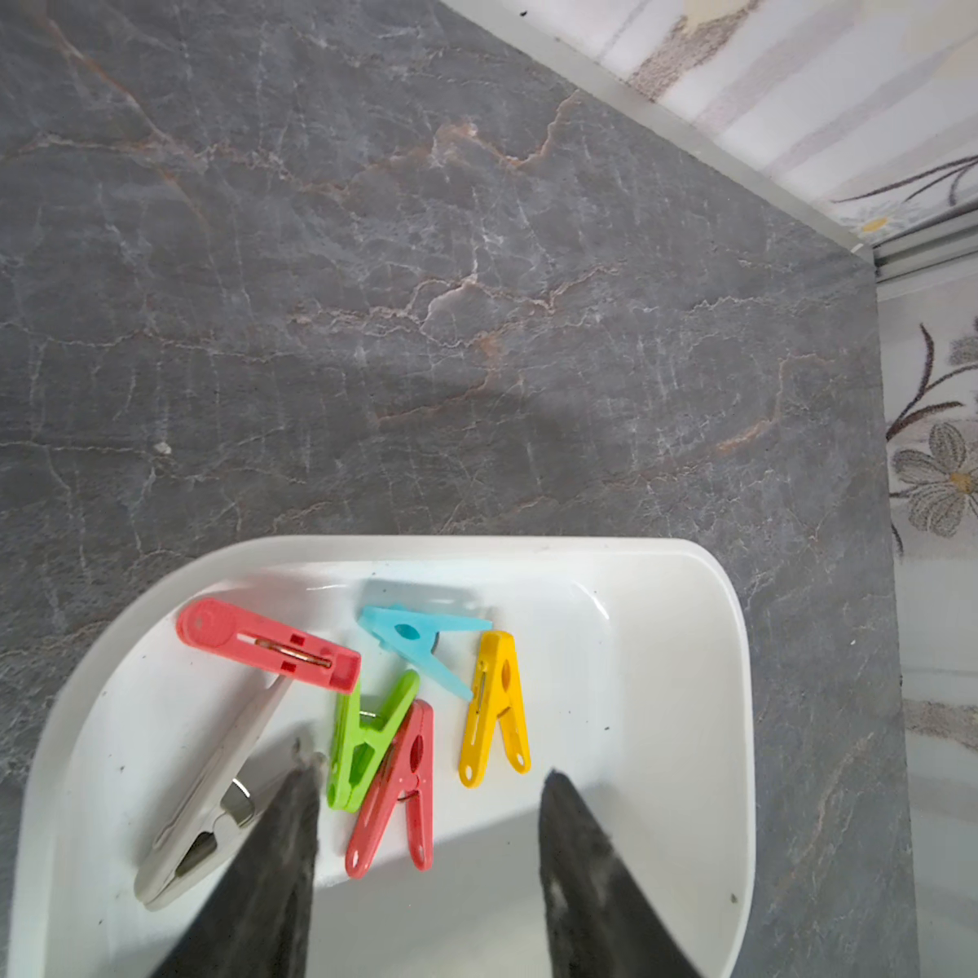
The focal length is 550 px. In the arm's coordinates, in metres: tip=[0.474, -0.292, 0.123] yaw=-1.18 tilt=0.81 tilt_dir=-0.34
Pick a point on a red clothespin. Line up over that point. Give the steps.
Red clothespin: at (218, 626)
Where the gripper would land: (248, 679)
Gap right in the image ~ -0.017 m
Gap up in the image ~ 0.020 m
Image right, in the arm's axes = (cos(yaw), sin(yaw)) = (cos(-1.18), sin(-1.18)) = (0.381, -0.925)
Image up, in the arm's axes = (-sin(yaw), cos(yaw)) = (0.925, 0.381)
Move = gap right * image right + gap up * image up = -0.017 * (0.381, -0.925) + 0.020 * (0.925, 0.381) = (0.012, 0.023) m
New position = tip + move = (0.474, -0.292) + (0.012, 0.023) = (0.486, -0.269) m
Distance to move = sqrt(0.012**2 + 0.023**2) = 0.026 m
Lined up before moving (within 0.02 m)? 0.026 >= 0.02, so no
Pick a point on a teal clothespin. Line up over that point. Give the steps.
Teal clothespin: at (403, 629)
Where the gripper would land: (248, 679)
Gap right in the image ~ 0.054 m
Gap up in the image ~ 0.010 m
Image right, in the arm's axes = (cos(yaw), sin(yaw)) = (cos(-1.18), sin(-1.18)) = (0.381, -0.925)
Image up, in the arm's axes = (-sin(yaw), cos(yaw)) = (0.925, 0.381)
Move = gap right * image right + gap up * image up = 0.054 * (0.381, -0.925) + 0.010 * (0.925, 0.381) = (0.030, -0.046) m
New position = tip + move = (0.474, -0.292) + (0.030, -0.046) = (0.504, -0.338) m
Distance to move = sqrt(0.030**2 + (-0.046)**2) = 0.055 m
Lined up before moving (within 0.02 m)? 0.055 >= 0.02, so no
